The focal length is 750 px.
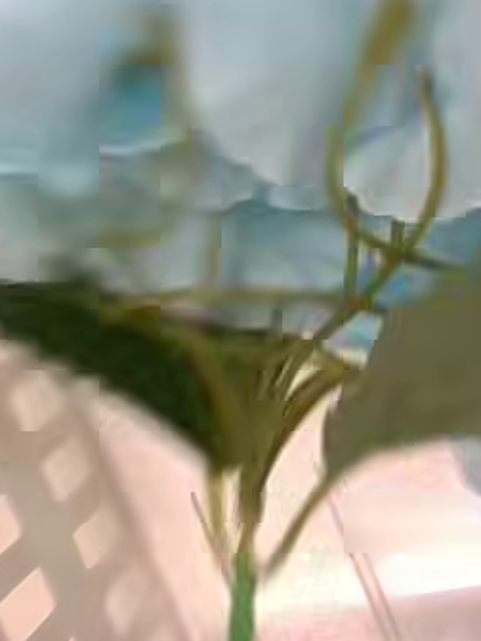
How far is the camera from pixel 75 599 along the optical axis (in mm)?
250

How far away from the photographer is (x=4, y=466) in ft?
0.790

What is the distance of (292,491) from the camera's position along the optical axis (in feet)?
0.854

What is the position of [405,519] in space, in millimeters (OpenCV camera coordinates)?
(53, 65, 249)

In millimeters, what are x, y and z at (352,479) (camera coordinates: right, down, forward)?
(37, 53, 252)

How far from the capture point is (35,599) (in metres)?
0.236

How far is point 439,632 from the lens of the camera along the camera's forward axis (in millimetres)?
256

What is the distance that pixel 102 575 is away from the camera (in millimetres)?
263

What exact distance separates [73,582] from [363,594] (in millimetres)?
99

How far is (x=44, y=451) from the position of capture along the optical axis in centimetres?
25.7

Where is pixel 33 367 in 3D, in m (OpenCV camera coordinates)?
(-0.074, 0.017, 0.264)

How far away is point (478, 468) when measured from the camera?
23.7 centimetres

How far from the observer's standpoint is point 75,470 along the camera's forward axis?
0.876 feet
